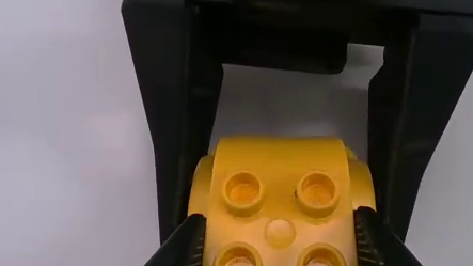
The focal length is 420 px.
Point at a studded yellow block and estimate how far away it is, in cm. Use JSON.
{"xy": [277, 199], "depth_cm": 9.0}
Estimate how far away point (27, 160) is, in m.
0.162
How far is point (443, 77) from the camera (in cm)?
11.2
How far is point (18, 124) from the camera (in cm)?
17.1
